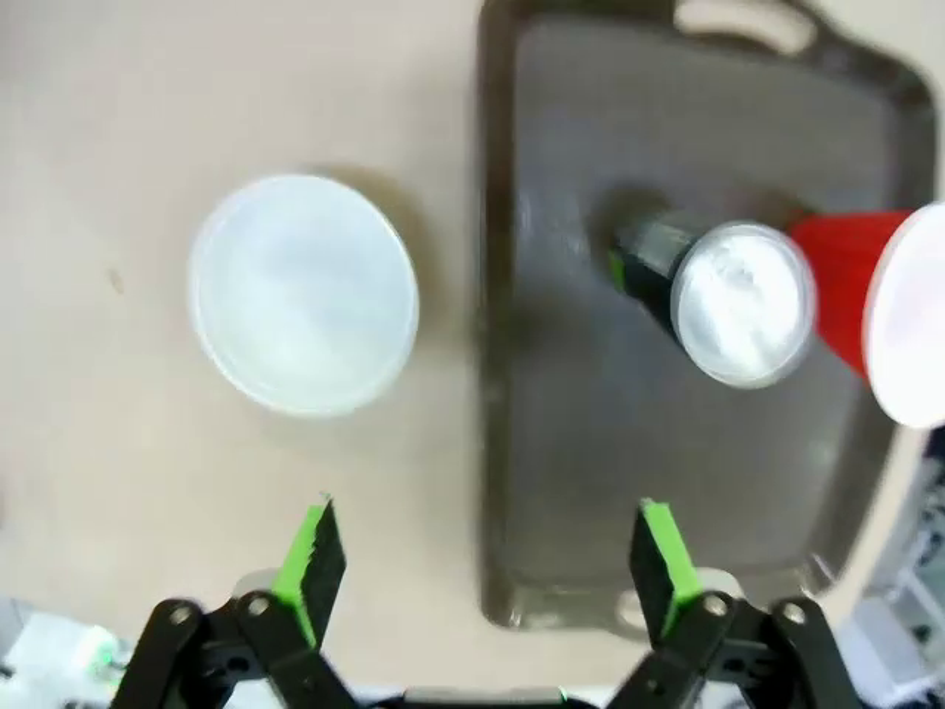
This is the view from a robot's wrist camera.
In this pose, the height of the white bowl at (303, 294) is 4 cm.
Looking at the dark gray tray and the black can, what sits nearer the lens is the black can.
